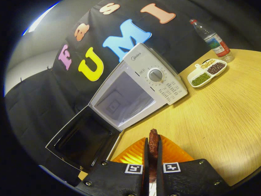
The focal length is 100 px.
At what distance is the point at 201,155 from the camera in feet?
0.343

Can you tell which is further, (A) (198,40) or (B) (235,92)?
(A) (198,40)

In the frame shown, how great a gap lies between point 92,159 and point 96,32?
1072 millimetres

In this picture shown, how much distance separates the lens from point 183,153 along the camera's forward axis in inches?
3.26

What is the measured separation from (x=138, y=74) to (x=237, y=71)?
289mm

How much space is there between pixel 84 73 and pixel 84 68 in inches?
2.31

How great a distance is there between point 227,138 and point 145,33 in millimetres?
801

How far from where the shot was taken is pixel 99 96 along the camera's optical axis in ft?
1.367

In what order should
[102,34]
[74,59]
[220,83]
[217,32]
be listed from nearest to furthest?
1. [220,83]
2. [217,32]
3. [102,34]
4. [74,59]

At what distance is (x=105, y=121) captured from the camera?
0.471m

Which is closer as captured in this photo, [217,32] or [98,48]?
[217,32]

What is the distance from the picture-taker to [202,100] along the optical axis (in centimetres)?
20.4

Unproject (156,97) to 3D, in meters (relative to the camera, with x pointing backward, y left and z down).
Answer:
(-0.321, -0.084, -0.002)

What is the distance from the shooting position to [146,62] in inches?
10.53

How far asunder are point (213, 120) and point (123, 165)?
175mm

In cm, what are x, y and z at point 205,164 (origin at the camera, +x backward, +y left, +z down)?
(-4.8, -5.6, 6.4)

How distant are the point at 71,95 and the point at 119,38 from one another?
96.2cm

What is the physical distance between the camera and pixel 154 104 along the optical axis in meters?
0.338

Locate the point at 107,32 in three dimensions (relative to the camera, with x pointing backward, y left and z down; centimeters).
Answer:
(-69.5, 23.7, -63.7)

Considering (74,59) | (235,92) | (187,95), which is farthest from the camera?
(74,59)

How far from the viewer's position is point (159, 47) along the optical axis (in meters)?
0.611

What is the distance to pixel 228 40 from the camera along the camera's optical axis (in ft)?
1.086
